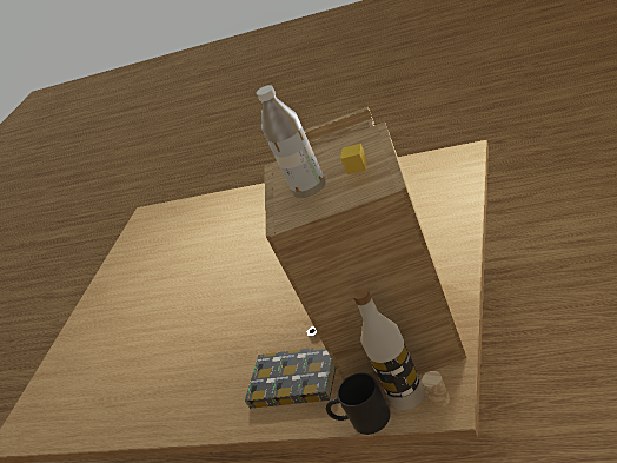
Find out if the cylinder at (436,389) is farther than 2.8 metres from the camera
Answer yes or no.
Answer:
no
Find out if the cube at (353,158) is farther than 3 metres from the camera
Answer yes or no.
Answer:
no
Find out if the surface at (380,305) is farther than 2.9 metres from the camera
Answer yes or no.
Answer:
no
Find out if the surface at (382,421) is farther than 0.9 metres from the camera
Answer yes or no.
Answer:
yes
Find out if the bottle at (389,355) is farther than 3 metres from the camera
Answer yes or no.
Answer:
no
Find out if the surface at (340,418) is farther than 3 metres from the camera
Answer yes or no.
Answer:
no
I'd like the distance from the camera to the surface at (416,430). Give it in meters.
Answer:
Depth: 1.4 metres.
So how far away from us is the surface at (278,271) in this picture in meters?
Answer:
Roughly 1.9 metres.
